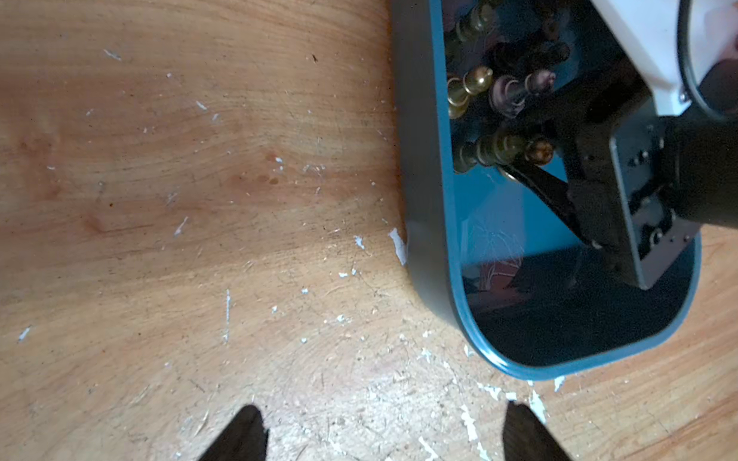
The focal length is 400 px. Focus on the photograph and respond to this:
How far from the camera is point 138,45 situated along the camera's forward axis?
0.571 ft

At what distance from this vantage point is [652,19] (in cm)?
12.2

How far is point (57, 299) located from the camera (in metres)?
0.17

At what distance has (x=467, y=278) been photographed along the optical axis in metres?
0.24

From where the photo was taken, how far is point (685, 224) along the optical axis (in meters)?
0.16

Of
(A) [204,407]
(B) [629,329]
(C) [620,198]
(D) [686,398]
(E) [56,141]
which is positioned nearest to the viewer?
(C) [620,198]

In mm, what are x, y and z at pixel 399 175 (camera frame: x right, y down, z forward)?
(18, -30, 221)

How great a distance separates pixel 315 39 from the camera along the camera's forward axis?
0.668 feet

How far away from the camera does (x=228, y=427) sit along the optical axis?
87mm

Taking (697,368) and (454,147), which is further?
(697,368)

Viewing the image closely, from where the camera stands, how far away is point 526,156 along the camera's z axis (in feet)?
0.65

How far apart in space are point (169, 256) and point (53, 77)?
0.08 metres

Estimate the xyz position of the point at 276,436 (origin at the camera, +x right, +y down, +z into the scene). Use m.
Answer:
(-0.044, 0.090, 0.199)

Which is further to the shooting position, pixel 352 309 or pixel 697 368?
pixel 697 368

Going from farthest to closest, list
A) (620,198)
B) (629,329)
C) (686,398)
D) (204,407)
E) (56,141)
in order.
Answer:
1. (686,398)
2. (629,329)
3. (204,407)
4. (56,141)
5. (620,198)

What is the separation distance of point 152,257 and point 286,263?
5.8 cm

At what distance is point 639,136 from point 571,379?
181mm

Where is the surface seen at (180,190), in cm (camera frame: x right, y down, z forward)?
(-8.5, -1.8, 18.2)

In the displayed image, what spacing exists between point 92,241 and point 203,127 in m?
0.06

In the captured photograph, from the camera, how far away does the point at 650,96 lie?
0.14 m

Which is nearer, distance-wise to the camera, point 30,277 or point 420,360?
point 30,277

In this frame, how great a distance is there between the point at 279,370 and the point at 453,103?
0.16 m

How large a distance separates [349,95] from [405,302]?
11.0cm
